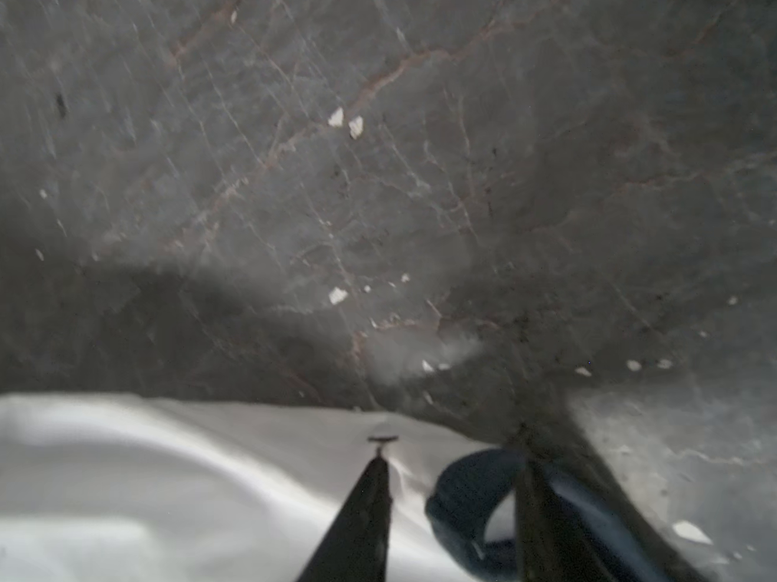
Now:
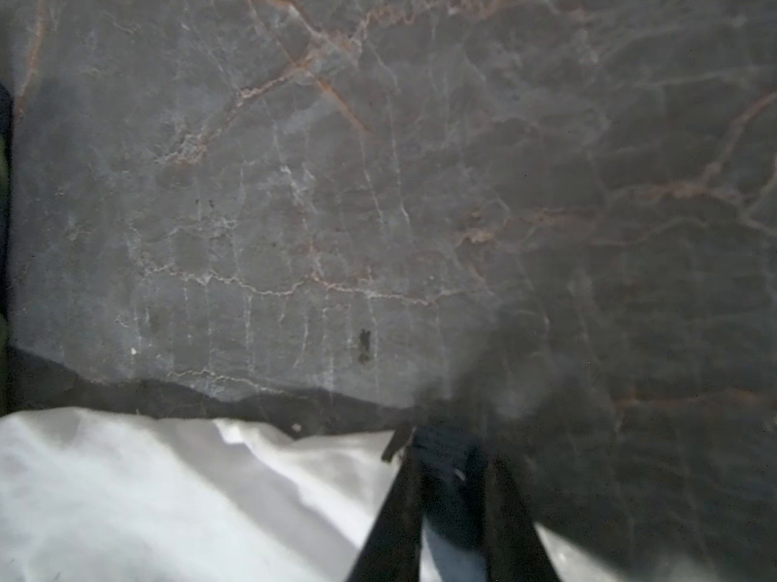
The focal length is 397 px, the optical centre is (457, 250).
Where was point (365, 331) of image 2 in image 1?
[57, 92]
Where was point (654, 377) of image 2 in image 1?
[183, 26]
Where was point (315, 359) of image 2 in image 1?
[38, 133]
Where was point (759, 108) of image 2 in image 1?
out of view
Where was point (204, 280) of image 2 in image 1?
out of view
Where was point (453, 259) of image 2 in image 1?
[84, 14]
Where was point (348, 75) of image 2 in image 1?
out of view
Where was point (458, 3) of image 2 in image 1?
out of view
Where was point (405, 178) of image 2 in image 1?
out of view
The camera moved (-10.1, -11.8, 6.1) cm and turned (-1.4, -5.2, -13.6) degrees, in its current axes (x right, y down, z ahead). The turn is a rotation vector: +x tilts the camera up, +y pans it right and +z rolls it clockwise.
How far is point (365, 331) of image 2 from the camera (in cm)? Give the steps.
Match in image 1: (57, 92)
Lens distortion: small, but non-square pixels can throw off triangulation
Estimated depth ≈ 10.9 cm
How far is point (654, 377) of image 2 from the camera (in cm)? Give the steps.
Match in image 1: (183, 26)
Lens distortion: small, but non-square pixels can throw off triangulation
Estimated depth ≈ 8.0 cm
